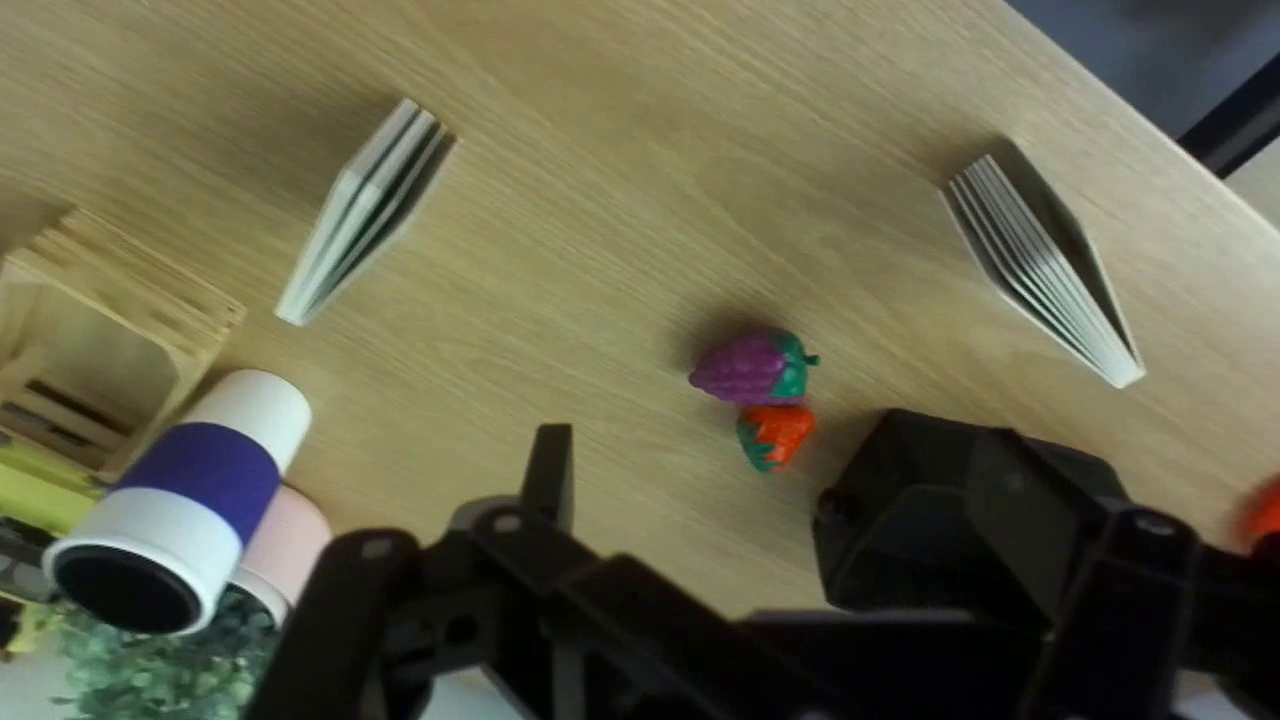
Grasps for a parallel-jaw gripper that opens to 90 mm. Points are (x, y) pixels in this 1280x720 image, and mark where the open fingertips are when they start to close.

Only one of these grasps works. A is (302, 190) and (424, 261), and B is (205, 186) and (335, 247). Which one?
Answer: A

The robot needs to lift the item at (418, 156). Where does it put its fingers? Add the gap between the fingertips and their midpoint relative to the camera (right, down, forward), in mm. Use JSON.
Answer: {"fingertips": [[310, 204], [403, 263]], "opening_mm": 50, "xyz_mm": [-137, -63, 358]}

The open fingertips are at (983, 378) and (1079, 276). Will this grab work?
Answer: No

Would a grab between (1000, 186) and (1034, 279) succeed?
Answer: No

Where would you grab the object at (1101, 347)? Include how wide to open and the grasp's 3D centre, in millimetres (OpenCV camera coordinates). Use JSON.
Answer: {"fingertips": [[1018, 322], [1119, 241]], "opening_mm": 56, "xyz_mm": [203, -38, 349]}

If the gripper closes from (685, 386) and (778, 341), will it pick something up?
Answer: No

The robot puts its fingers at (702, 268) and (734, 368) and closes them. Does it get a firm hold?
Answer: No

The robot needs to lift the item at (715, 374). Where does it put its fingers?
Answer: [[769, 297], [821, 390]]

